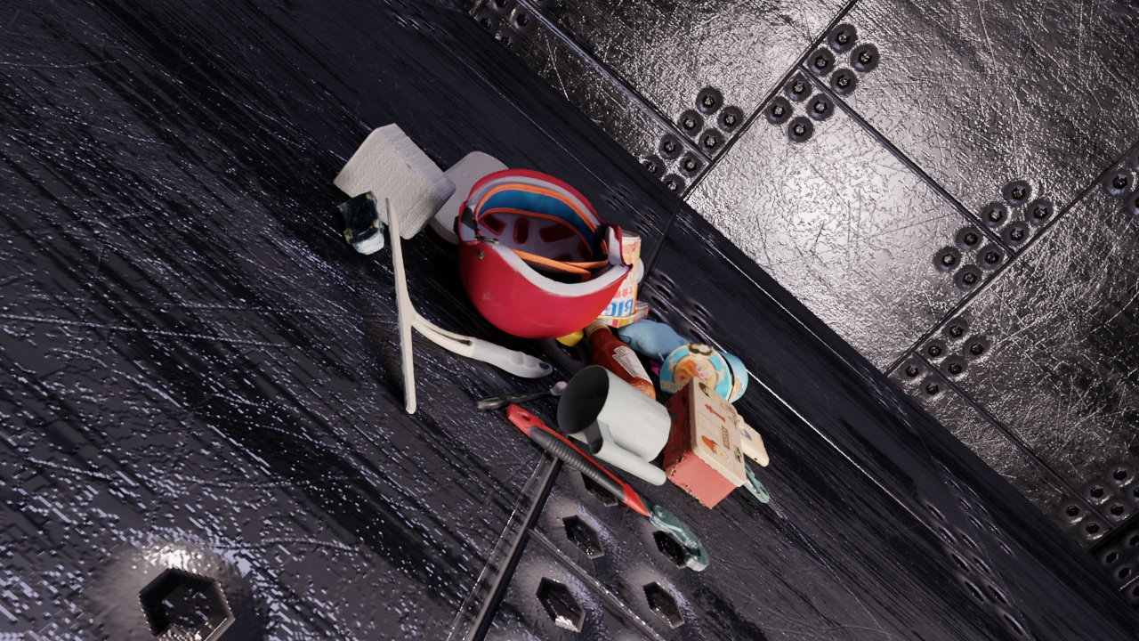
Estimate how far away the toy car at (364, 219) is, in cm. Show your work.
Opposite edges: (354, 196), (370, 254)
Actual size ~ 6.8 cm
Apparent size = sqrt((370 - 354)**2 + (254 - 196)**2) = 60 px
Focal length ~ 820 px
Distance = focal length * actual size / apparent size = 820 * 6.8 / 60 = 92.9 cm
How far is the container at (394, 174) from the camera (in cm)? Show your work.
Opposite edges: (358, 147), (437, 212)
Actual size ~ 12.8 cm
Apparent size = sqrt((437 - 358)**2 + (212 - 147)**2) = 102 px
Distance = focal length * actual size / apparent size = 820 * 12.8 / 102 = 102.9 cm
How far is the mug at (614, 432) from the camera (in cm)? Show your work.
Opposite edges: (557, 407), (666, 477)
Actual size ~ 14.3 cm
Apparent size = sqrt((666 - 557)**2 + (477 - 407)**2) = 130 px
Distance = focal length * actual size / apparent size = 820 * 14.3 / 130 = 90.2 cm
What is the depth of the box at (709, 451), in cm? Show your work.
Opposite edges: (692, 379), (709, 508)
Actual size ~ 16.9 cm
Apparent size = sqrt((709 - 692)**2 + (508 - 379)**2) = 130 px
Distance = focal length * actual size / apparent size = 820 * 16.9 / 130 = 106.6 cm
